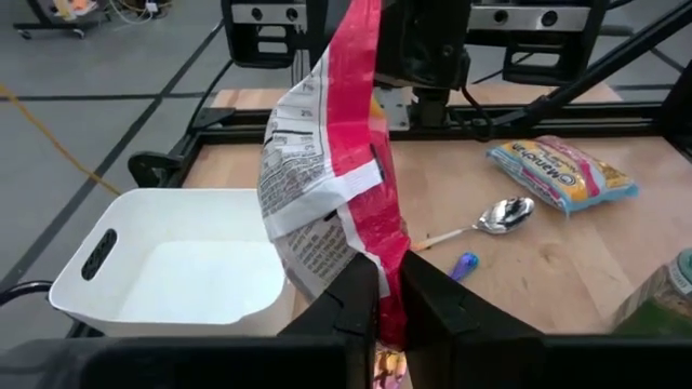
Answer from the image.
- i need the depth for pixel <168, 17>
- 354 cm.
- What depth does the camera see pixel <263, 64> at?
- 21 cm.
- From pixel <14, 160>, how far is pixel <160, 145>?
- 84 cm.
